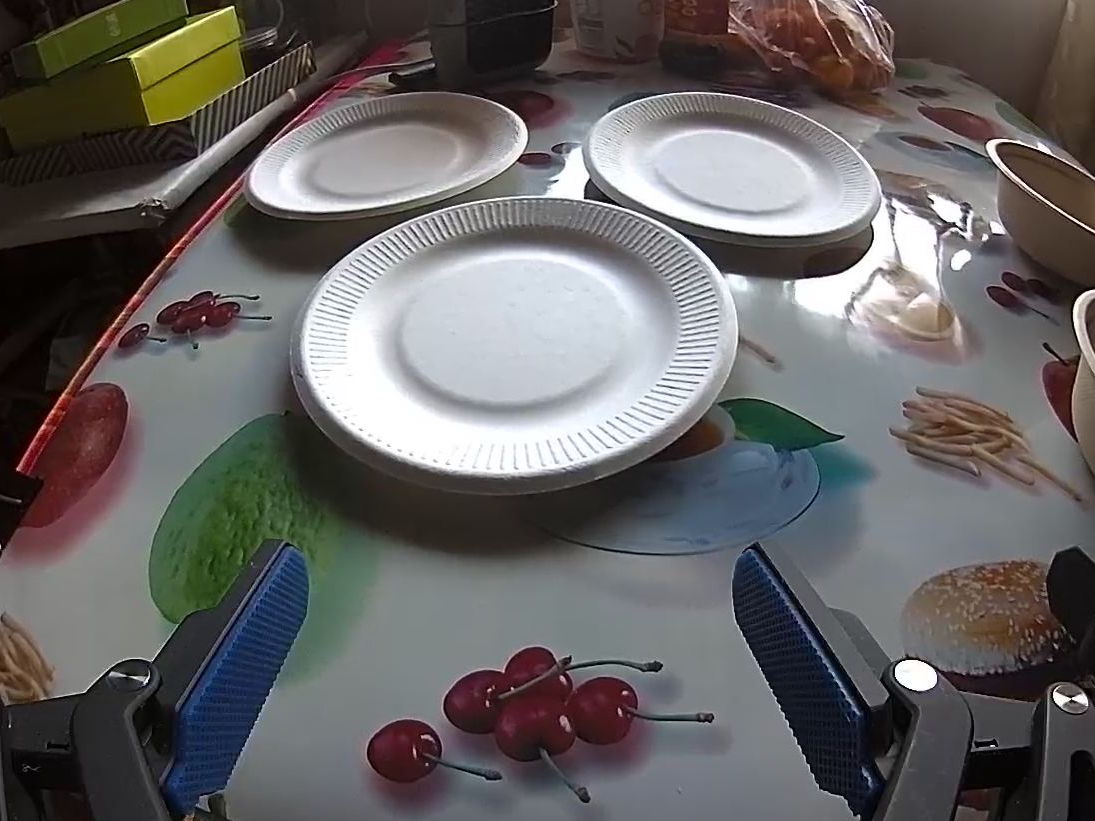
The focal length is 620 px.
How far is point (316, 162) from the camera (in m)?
0.367
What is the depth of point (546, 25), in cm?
46.3
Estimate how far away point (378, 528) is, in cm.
18.6
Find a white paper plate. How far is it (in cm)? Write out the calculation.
Pixel: (499, 346)
Edge pixels: (292, 345), (736, 345)
Apparent size = 736 - 292 = 444 px
True size ≈ 16.9 cm
Depth = focal length * true size / apparent size = 620 * 16.9 / 444 = 23.6 cm
